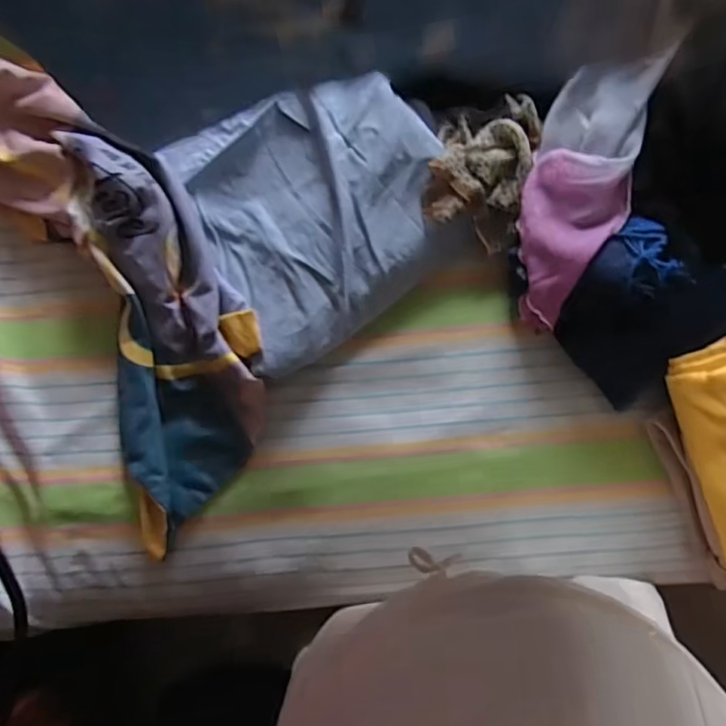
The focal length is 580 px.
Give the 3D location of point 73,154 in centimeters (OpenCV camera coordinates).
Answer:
(-34.2, -24.7, 70.2)

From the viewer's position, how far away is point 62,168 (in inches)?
27.96

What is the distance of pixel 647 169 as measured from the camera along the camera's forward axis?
0.615 metres

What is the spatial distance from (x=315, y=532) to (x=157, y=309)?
32.9 cm

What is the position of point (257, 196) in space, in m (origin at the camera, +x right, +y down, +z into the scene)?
(-0.128, -0.202, 0.709)

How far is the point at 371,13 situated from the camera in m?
0.411

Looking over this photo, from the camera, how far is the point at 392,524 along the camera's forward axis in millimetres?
741

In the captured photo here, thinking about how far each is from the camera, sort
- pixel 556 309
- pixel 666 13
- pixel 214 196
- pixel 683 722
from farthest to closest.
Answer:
pixel 214 196 > pixel 556 309 > pixel 666 13 > pixel 683 722

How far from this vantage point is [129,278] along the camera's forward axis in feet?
2.270

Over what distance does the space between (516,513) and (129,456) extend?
0.473 meters

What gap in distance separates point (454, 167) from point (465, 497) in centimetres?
40.9

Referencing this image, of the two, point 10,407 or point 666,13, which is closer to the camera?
point 666,13

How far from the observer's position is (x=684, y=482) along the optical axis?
2.141ft

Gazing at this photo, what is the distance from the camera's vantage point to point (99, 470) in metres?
0.725

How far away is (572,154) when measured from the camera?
628 mm

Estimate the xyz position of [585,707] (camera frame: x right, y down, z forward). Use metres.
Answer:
(0.106, 0.164, 0.278)

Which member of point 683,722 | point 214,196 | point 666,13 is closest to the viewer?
point 683,722

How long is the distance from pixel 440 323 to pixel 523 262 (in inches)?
4.79

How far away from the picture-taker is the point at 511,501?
0.740 meters

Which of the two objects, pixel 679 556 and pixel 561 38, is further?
pixel 679 556

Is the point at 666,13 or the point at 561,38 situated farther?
the point at 561,38

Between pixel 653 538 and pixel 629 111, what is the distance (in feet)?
1.609

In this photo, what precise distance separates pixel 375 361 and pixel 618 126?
0.379 meters
